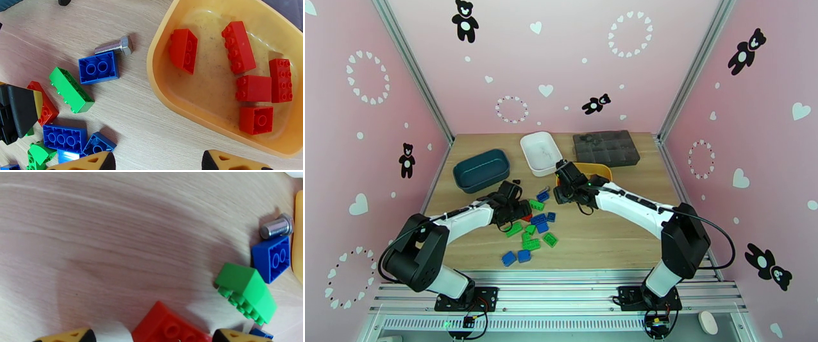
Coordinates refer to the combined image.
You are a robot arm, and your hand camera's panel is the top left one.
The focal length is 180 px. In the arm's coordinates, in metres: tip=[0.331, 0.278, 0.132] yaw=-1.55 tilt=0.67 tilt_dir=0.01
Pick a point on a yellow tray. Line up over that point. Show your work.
Yellow tray: pixel (155, 64)
Where the gripper would land: (158, 131)
Error right in the picture ≈ -0.001 m
Error up in the picture ≈ 0.073 m
Picture right, in the arm's axes = (cos(yaw), sin(yaw)) = (cos(-1.55), sin(-1.55)) = (0.021, -1.000)
Picture up, in the arm's axes = (-sin(yaw), cos(yaw)) = (1.000, 0.021)
Move = error right × picture right + error up × picture up = -0.001 × (0.021, -1.000) + 0.073 × (1.000, 0.021) = (0.073, 0.003) m
New position = tip + move = (0.331, 0.278) + (0.073, 0.003) = (0.404, 0.281) m
Length of the move = √(0.073² + 0.003²) = 0.073 m
Lined up to begin with (within 0.02 m)? 0.073 ≥ 0.02, so no
